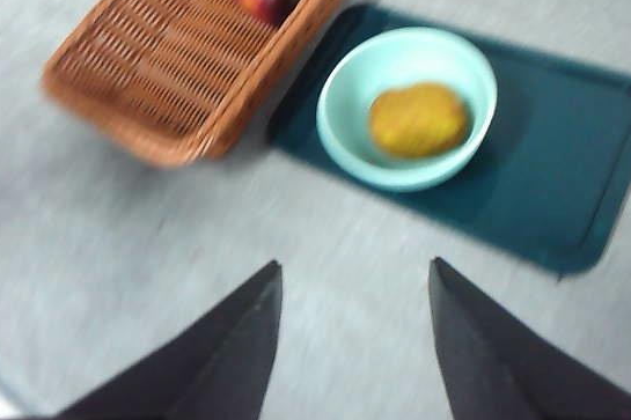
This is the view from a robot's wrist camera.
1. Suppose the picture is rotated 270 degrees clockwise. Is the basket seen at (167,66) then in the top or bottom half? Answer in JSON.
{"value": "bottom"}
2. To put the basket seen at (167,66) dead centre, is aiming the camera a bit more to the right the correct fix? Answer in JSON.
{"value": "no"}
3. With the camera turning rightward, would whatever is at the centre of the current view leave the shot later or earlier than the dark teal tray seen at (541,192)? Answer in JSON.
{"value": "earlier"}
